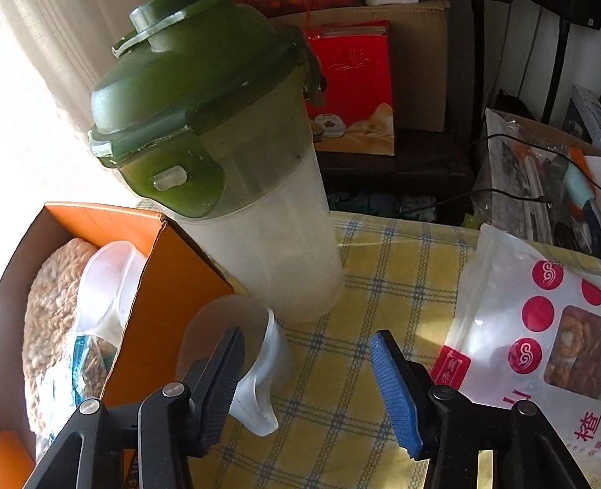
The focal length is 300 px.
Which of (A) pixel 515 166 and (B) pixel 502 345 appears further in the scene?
(A) pixel 515 166

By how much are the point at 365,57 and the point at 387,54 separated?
0.034 m

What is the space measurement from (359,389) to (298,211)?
0.118m

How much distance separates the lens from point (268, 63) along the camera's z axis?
0.213 ft

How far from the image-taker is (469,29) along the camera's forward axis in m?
0.488

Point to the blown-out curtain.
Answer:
[48, 56]

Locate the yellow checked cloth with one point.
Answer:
[338, 467]

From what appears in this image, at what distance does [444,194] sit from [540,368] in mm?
443

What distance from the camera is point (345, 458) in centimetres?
14.2

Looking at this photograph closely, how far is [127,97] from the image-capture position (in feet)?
0.191

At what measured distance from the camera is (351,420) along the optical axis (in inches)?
6.09

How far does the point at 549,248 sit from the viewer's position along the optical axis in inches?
7.66

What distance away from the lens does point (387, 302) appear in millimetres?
192

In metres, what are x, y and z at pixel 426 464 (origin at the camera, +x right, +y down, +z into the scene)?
(0.073, 0.127, 0.127)

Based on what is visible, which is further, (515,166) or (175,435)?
(515,166)

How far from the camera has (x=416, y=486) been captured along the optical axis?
0.120 metres

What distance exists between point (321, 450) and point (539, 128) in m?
0.631

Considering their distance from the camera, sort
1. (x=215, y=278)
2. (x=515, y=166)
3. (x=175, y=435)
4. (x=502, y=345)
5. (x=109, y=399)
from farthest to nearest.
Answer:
1. (x=515, y=166)
2. (x=215, y=278)
3. (x=502, y=345)
4. (x=109, y=399)
5. (x=175, y=435)

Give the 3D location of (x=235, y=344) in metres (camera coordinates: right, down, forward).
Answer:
(-0.024, 0.037, 0.103)
